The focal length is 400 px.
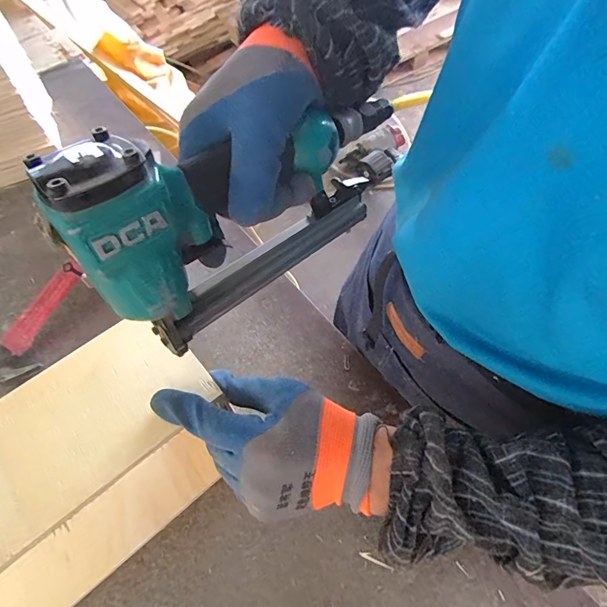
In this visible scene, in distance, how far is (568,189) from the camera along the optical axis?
0.21 meters

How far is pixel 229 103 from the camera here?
24.3 centimetres

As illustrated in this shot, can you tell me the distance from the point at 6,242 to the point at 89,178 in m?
0.65

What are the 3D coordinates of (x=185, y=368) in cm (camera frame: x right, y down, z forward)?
(-9.7, 5.4, 33.3)

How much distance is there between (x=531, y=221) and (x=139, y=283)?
0.23 metres

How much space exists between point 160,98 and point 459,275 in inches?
62.18

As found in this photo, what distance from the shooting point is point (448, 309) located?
12.45 inches

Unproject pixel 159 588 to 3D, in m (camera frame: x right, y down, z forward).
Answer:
(-0.152, 0.300, 0.425)

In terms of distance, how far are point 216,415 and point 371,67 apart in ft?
0.91

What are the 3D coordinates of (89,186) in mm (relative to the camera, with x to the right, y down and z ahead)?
(-100, -55, 188)

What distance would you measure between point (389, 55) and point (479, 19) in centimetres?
7.5

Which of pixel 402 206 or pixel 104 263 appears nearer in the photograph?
pixel 104 263

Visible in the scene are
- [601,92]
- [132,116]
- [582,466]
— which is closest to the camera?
[601,92]

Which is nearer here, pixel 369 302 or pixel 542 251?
pixel 542 251

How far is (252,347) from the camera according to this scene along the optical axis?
0.56 meters

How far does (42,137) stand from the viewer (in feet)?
2.45

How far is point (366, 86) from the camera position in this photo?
0.30m

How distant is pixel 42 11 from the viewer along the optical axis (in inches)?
55.44

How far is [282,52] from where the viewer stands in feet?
0.80

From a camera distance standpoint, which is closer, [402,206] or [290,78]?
[290,78]

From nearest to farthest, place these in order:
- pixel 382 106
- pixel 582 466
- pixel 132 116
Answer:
1. pixel 582 466
2. pixel 382 106
3. pixel 132 116

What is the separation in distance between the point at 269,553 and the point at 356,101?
17.78 inches

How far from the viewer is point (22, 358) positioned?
559mm
